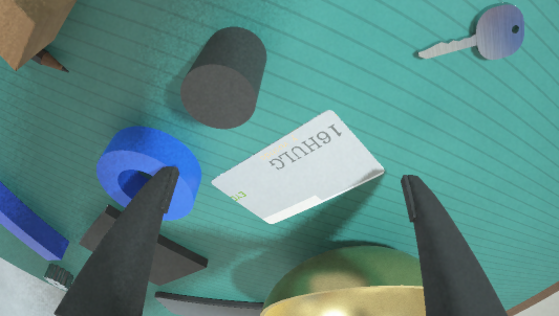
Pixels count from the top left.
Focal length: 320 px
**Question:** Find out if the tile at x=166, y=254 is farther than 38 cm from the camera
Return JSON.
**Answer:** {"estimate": false}

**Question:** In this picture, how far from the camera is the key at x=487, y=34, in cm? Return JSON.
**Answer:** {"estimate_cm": 10.5}

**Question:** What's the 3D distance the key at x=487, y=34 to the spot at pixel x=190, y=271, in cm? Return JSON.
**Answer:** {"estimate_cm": 27.6}

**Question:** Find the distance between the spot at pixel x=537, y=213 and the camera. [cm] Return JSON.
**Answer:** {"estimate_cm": 19.6}

